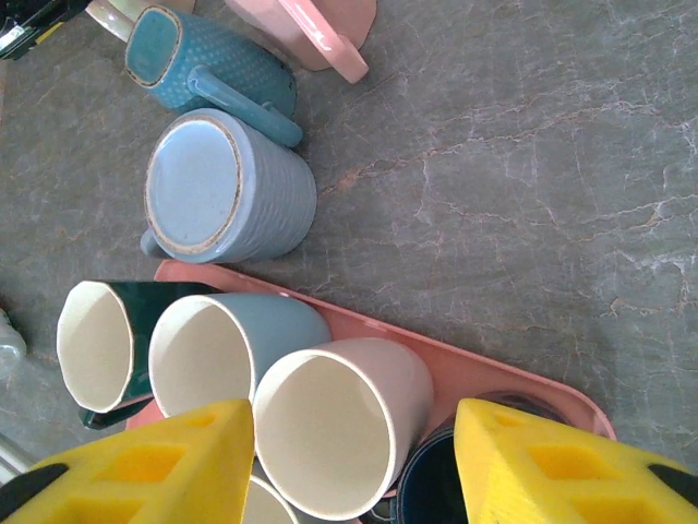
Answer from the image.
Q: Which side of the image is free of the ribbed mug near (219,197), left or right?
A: Right
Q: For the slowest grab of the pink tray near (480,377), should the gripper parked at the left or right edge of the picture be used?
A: Left
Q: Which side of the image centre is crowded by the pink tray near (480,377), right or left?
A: Right
